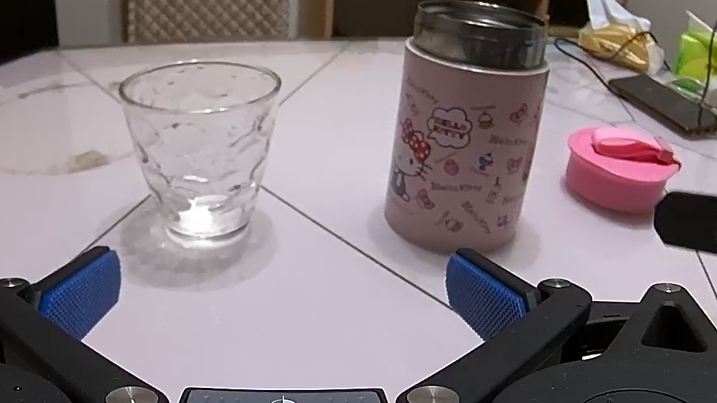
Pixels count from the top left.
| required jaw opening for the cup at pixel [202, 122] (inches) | 2.7 |
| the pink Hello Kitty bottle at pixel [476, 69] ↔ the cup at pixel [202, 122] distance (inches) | 5.3 |
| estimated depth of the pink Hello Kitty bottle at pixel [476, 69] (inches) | 9.4 |
